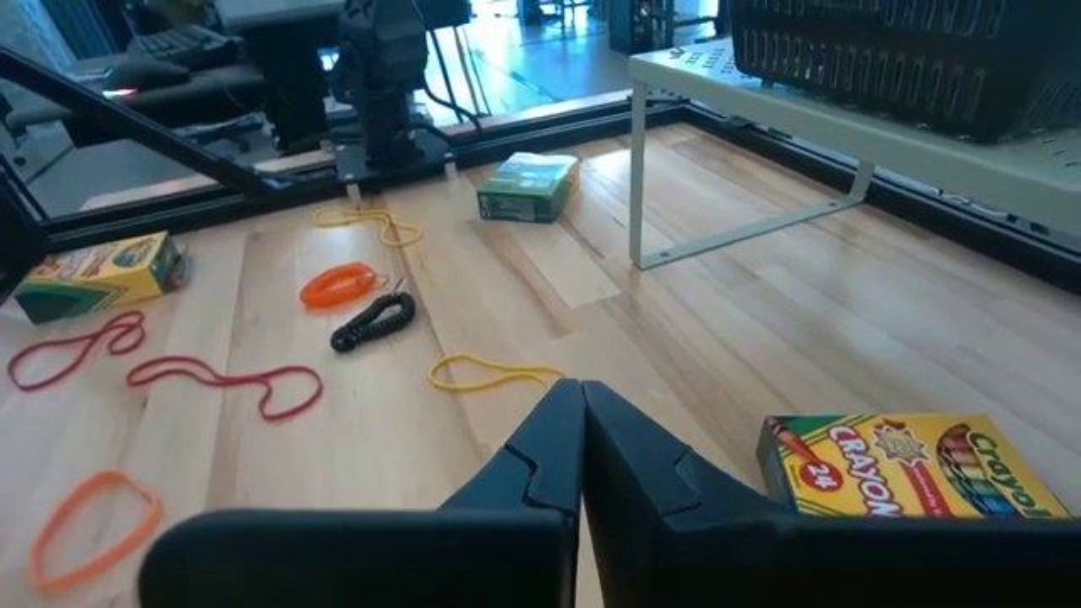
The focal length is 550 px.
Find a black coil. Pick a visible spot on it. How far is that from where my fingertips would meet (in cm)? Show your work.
Where the fingertips would meet: pixel (589, 400), depth ~ 10.9 cm
Black coil: pixel (365, 328), depth ~ 37.5 cm
Forward = object depth - fingertip depth = 37.5 - 10.9 = 26.6 cm
Right of the fingertips ~ -12.7 cm
Down from the fingertips ~ -0.4 cm
Straight-line distance = sqrt(forward**2 + right**2 + down**2) = sqrt(26.6**2 + (-12.7)**2 + (-0.4)**2) = 29.5 cm
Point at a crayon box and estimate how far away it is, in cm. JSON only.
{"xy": [902, 465], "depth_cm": 22.5}
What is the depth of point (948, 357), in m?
0.315
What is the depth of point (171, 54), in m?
0.903
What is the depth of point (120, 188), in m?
0.686
